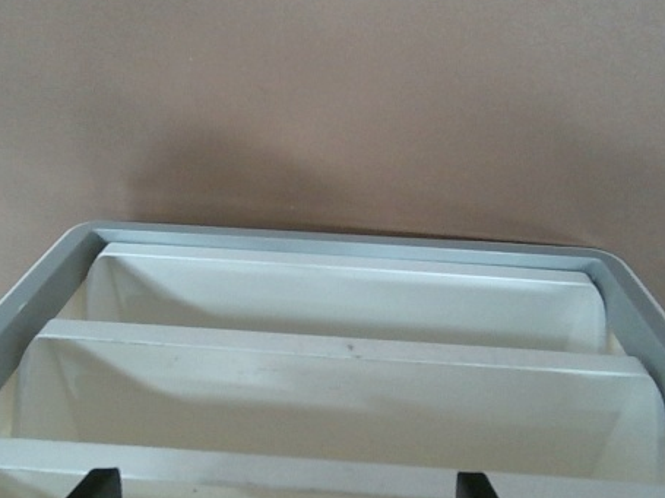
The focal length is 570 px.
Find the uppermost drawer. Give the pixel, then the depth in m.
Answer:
(336, 475), 0.168 m

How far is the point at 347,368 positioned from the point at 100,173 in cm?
17.3

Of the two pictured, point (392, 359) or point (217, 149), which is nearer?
point (392, 359)

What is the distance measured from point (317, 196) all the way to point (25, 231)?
0.17 metres

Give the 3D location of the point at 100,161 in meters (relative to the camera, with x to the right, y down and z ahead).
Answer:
(-0.122, -0.046, 0.298)

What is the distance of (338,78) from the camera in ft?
0.87

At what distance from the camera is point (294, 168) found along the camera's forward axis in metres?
0.29

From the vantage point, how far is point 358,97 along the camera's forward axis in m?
0.27

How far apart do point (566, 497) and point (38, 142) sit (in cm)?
29.0

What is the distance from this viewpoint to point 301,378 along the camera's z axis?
22.9 centimetres

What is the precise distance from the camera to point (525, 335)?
0.28m

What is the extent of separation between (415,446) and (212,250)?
137 millimetres

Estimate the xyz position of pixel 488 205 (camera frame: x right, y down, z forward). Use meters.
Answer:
(0.078, -0.022, 0.287)

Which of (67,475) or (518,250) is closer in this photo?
(67,475)

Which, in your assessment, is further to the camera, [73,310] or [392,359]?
[73,310]

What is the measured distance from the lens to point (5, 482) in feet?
0.55

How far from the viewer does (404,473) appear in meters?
0.17

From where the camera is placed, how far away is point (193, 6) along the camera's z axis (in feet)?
0.84
